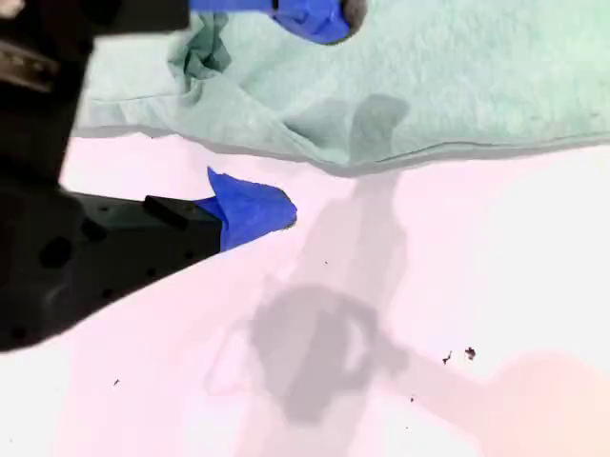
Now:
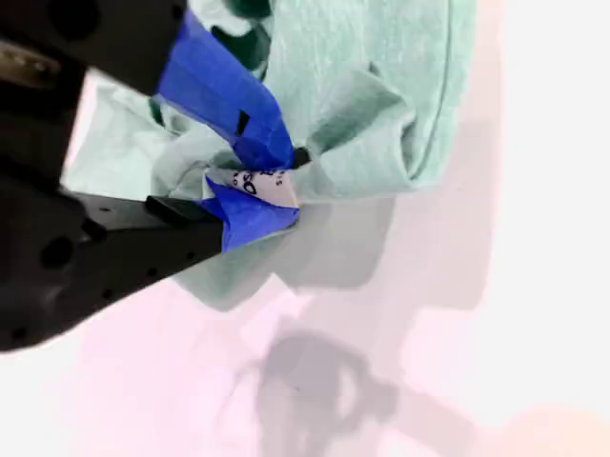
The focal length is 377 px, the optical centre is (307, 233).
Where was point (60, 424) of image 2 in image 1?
[70, 345]
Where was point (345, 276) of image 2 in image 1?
[390, 159]
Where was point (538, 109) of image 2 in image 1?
out of view
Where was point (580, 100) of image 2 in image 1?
out of view
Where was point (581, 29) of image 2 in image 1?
out of view
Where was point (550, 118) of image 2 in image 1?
out of view
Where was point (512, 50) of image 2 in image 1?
out of view
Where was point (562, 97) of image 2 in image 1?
out of view
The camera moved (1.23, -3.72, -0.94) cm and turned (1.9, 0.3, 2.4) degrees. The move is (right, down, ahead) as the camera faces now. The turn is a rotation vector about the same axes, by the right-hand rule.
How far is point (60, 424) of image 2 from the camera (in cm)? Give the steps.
Match in image 1: (70, 345)
Lens distortion: small
With the camera's turn undone = (70, 345) rotated by (-1.9, -0.3, -2.4) degrees = (70, 369)
Shift in y = 369 - 424 = -55 px
Pixels from centre = 369 - 233 = 136 px
Depth = (focal length * move down - pixels from centre * move ahead) / shift = (377 * (-3.72) - 136 * (-0.94)) / (-55) = (-1402.44 - (-127.84)) / (-55) = -1274.6 / (-55) = 23.2 cm
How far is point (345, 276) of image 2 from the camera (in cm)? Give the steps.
Match in image 1: (390, 159)
Lens distortion: small
With the camera's turn undone = (390, 159) rotated by (-1.9, -0.3, -2.4) degrees = (385, 169)
Shift in y = 169 - 276 = -107 px
Pixels from centre = 169 - 233 = -64 px
Depth = (focal length * move down - pixels from centre * move ahead) / shift = (377 * (-3.72) - (-64) * (-0.94)) / (-107) = (-1402.44 - 60.16) / (-107) = -1462.6 / (-107) = 13.7 cm
